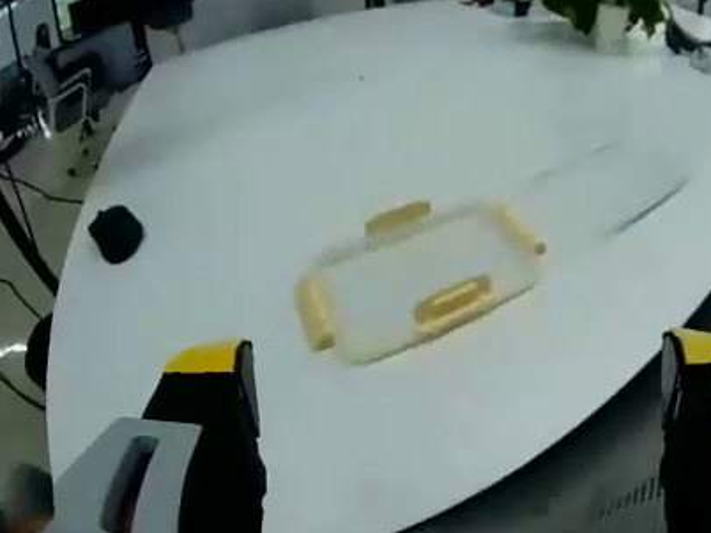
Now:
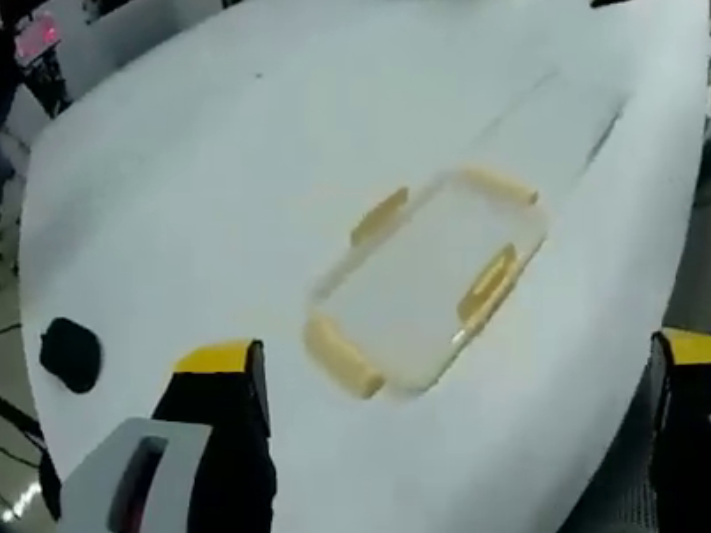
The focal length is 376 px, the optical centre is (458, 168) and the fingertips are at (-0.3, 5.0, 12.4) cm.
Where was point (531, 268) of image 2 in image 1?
[508, 306]
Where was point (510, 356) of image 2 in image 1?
[446, 370]
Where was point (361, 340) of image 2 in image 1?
[337, 306]
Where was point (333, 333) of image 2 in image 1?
[315, 293]
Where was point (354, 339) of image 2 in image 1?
[332, 303]
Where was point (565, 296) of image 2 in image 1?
[524, 341]
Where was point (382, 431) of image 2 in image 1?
[319, 382]
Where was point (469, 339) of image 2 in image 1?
[420, 342]
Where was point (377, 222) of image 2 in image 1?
[394, 222]
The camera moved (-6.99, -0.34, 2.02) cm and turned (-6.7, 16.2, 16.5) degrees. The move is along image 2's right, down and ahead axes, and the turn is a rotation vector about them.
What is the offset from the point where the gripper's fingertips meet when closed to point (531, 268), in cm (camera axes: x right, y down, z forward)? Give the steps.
Match in image 1: (508, 306)
Lens distortion: small
With the camera's turn undone = (508, 306) rotated by (6.7, -16.2, -16.5) degrees = (432, 253)
Disparity in x = 432 - 531 = -99 px
Pixels from centre = 432 - 458 = -26 px
Depth = (focal length * move right - pixels from centre * move ahead) / disparity = (376 * (-6.99) - (-26) * 2.02) / (-99) = (-2628.24 - (-52.52)) / (-99) = -2575.72 / (-99) = 26.0 cm
Right of the camera ~ 5.2 cm
Down from the camera ~ 7.2 cm
From the fingertips = (right, down, depth) - fingertips = (5.2, 7.2, 26.0) - (-0.3, 5.0, 12.4) = (5.5, 2.2, 13.6) cm
Between the fingers? no
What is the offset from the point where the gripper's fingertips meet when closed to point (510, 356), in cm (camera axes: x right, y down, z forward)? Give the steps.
Match in image 1: (446, 370)
Lens distortion: large, but it has little effect on this depth
With the camera's turn undone = (446, 370) rotated by (6.7, -16.2, -16.5) degrees = (393, 332)
Disparity in x = 393 - 510 = -117 px
Pixels from centre = 393 - 458 = -65 px
Depth = (focal length * move right - pixels from centre * move ahead) / disparity = (376 * (-6.99) - (-65) * 2.02) / (-117) = (-2628.24 - (-131.3)) / (-117) = -2496.94 / (-117) = 21.3 cm
Right of the camera ~ 3.2 cm
Down from the camera ~ 11.7 cm
From the fingertips = (right, down, depth) - fingertips = (3.2, 11.7, 21.3) - (-0.3, 5.0, 12.4) = (3.5, 6.7, 8.9) cm
Between the fingers? no
